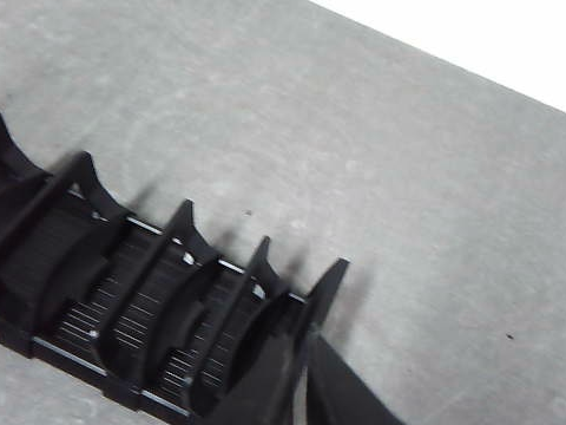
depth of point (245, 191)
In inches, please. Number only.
17.4
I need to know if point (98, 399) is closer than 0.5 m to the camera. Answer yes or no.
Yes
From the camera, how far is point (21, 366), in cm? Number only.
33.6
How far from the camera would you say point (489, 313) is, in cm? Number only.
41.4
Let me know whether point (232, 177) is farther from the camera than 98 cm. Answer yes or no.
No
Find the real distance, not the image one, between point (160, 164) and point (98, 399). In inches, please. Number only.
7.5
